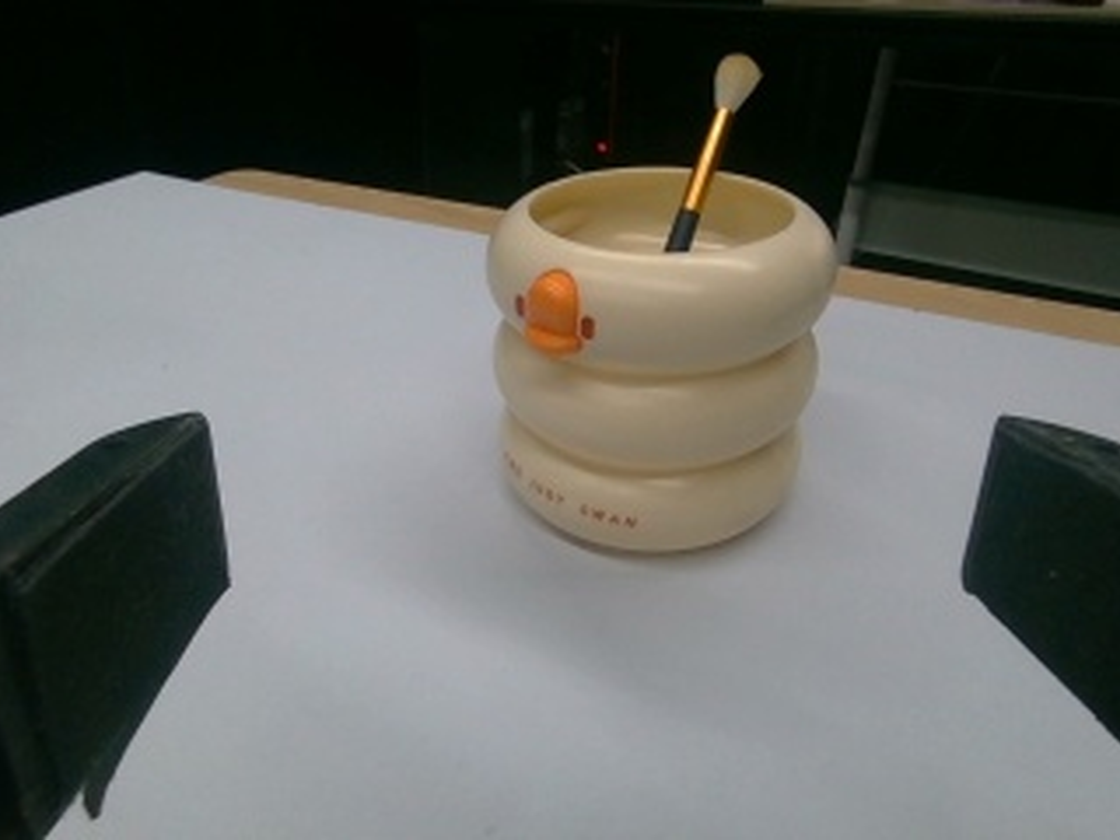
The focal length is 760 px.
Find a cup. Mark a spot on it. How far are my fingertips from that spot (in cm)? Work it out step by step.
Where the fingertips would meet: pixel (591, 463), depth ≈ 11.2 cm
Cup: pixel (659, 358), depth ≈ 19.7 cm
Ahead = object depth - fingertip depth = 19.7 - 11.2 = 8.5 cm
Right of the fingertips ≈ 2.4 cm
Down from the fingertips ≈ -2.2 cm
Straight-line distance = √(ahead² + right² + down²) = √(8.5² + 2.4² + (-2.2)²) = 9.1 cm
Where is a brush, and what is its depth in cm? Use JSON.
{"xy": [736, 82], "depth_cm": 24.2}
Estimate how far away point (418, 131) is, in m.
1.509
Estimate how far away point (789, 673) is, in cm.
20.3
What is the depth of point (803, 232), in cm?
20.7
